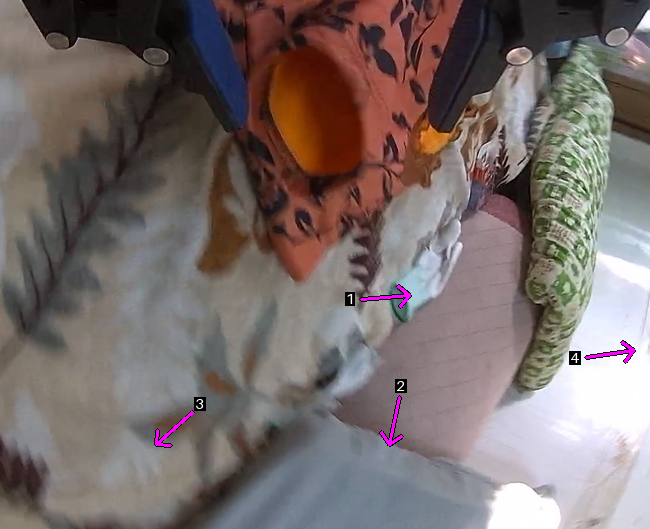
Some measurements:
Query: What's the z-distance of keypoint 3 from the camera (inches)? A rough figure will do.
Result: 9 inches
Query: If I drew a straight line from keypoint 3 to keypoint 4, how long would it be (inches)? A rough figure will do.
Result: 39 inches
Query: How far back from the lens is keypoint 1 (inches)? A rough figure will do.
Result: 18 inches
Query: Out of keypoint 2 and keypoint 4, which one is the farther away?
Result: keypoint 4
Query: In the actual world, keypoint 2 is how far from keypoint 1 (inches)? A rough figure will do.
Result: 8 inches
